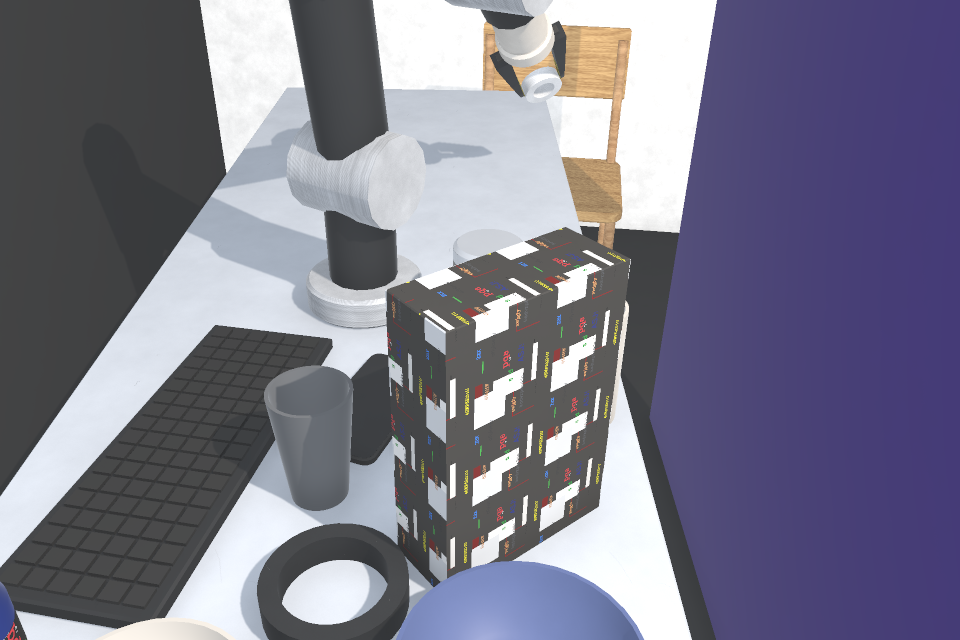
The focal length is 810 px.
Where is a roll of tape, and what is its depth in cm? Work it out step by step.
Location: (541, 84)
Edges: (524, 93), (558, 76)
Apparent size = √((558 - 524)² + (93 - 76)²) = 38 px
Actual size ≈ 5.4 cm
Distance = focal length · actual size / apparent size = 810 · 5.4 / 38 = 115.1 cm
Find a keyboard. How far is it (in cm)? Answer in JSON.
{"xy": [159, 486], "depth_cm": 64.0}
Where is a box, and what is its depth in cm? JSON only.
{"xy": [502, 398], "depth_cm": 51.1}
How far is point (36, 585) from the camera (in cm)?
55.6
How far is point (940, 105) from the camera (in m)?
0.84
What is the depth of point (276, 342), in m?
0.82
